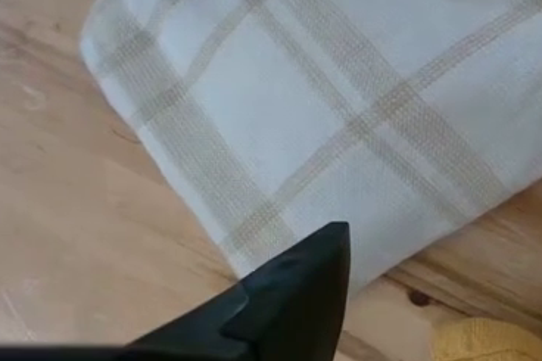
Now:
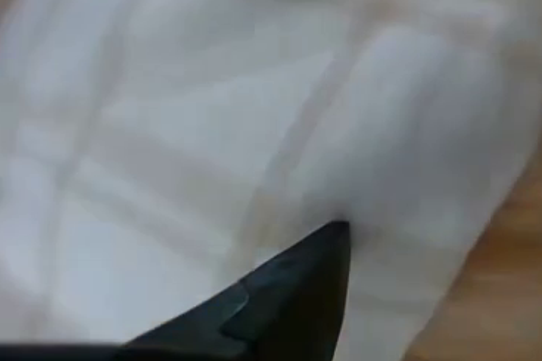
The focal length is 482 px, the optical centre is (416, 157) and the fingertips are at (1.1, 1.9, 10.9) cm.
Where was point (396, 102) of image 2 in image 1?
[530, 68]
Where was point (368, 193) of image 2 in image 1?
[472, 123]
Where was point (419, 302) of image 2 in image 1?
[457, 212]
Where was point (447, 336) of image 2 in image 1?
[456, 250]
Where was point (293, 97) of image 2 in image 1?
[456, 28]
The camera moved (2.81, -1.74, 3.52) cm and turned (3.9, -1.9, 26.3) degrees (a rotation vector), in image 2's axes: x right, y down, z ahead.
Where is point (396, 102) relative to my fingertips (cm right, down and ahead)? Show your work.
In image 1: (530, 68)
Lens distortion: small
With the camera's turn undone = (530, 68) rotated by (-3.9, 1.9, -26.3) degrees = (501, 56)
Shift in x = 501 − 396 = 105 px
Pixels from centre = 501 − 416 = 85 px
Depth = (focal length × move right − pixels from centre × move ahead) / shift = (482 × 2.81 − 85 × 3.52) / 105 = (1354.42 − 299.2) / 105 = 1055.22 / 105 = 10.0 cm
Right of the camera = (x − centre x) × depth / focal length = (396 − 416) × 10.0 / 482 = -0.4 cm
Down from the camera = (y − centre y) × depth / focal length = (102 − 157) × 10.0 / 482 = -1.1 cm
Offset = (right, down, depth) − fingertips = (-0.4, -1.1, 10.0) − (1.1, 1.9, 10.9) = (-1.5, -3.0, -0.9) cm
Between the fingers? no
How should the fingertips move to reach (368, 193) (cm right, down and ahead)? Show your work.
In image 1: (472, 123)
Lens distortion: small
With the camera's turn undone = (472, 123) rotated by (-3.9, 1.9, -26.3) degrees = (474, 130)
Shift in x = 474 − 368 = 106 px
Pixels from centre = 474 − 416 = 58 px
Depth = (focal length × move right − pixels from centre × move ahead) / shift = (482 × 2.81 − 58 × 3.52) / 106 = (1354.42 − 204.16) / 106 = 1150.26 / 106 = 10.9 cm
Right of the camera = (x − centre x) × depth / focal length = (368 − 416) × 10.9 / 482 = -1.1 cm
Down from the camera = (y − centre y) × depth / focal length = (193 − 157) × 10.9 / 482 = 0.8 cm
Offset = (right, down, depth) − fingertips = (-1.1, 0.8, 10.9) − (1.1, 1.9, 10.9) = (-2.2, -1.1, 0.0) cm
Between the fingers? maybe
